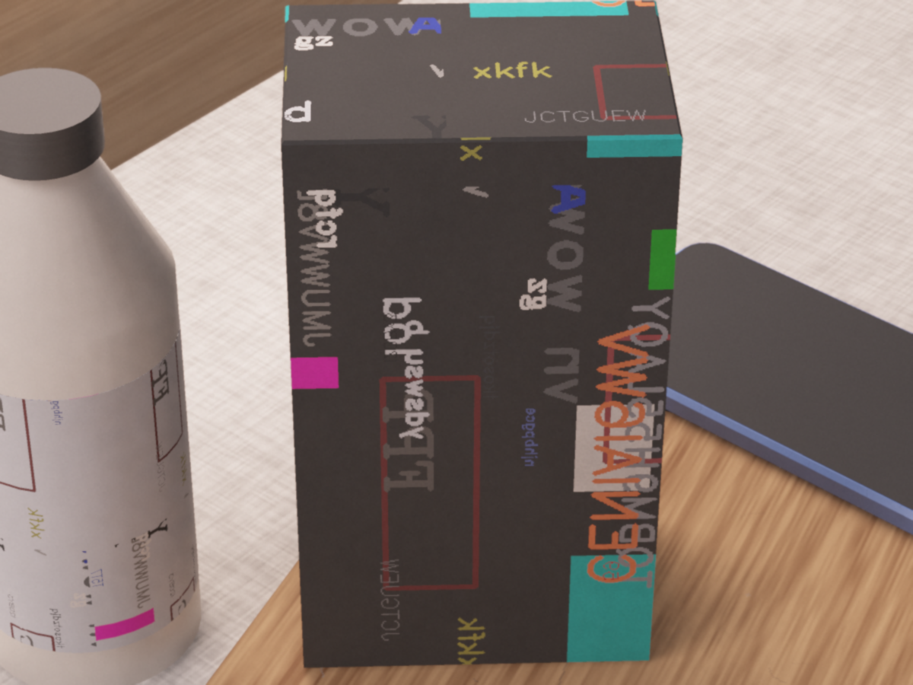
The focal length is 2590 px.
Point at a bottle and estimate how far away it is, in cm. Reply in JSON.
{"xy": [87, 406], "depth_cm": 63.6}
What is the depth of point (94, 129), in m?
0.61
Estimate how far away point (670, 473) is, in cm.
76.2
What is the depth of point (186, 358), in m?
0.81
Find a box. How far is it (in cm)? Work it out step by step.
Pixel: (478, 326)
Edges: (289, 336), (670, 331)
Span in pixels = sqrt((670 - 289)**2 + (336 - 331)**2) = 381 px
Actual span ~ 9.3 cm
Depth = focal length * actual span / span in pixels = 2590 * 9.3 / 381 = 63.2 cm
